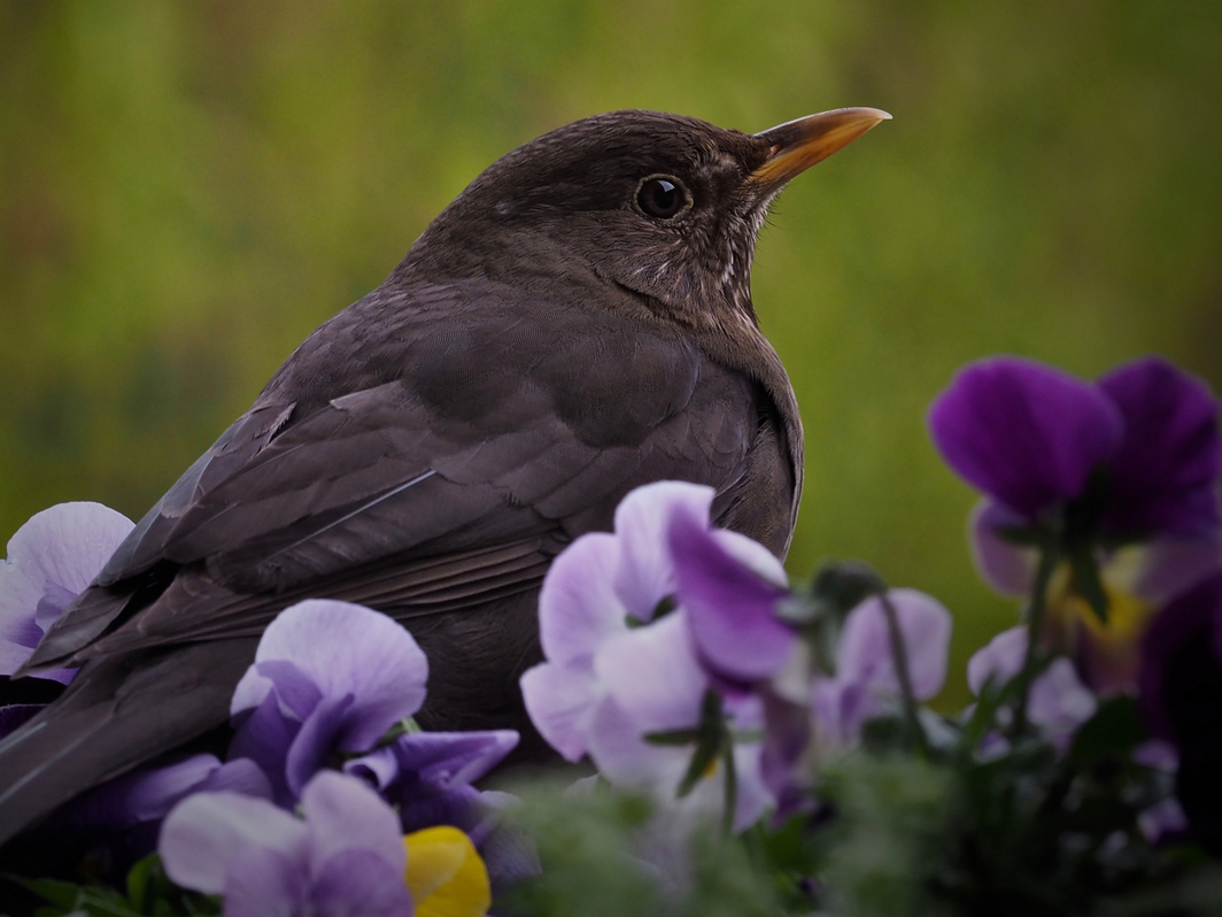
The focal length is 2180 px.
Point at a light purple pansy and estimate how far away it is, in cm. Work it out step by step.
Position in the image: (608, 631)
Endpoints: (575, 758), (657, 483)
Apparent size = sqrt((657 - 575)^2 + (758 - 483)^2) = 287 px
Physical size ≈ 3.5 cm
Distance from the camera = focal length * physical size / apparent size = 2180 * 3.5 / 287 = 26.6 cm
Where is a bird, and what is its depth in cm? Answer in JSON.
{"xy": [449, 449], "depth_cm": 38.3}
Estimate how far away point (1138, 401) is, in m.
0.243
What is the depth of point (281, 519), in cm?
35.9
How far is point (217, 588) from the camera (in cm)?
34.2
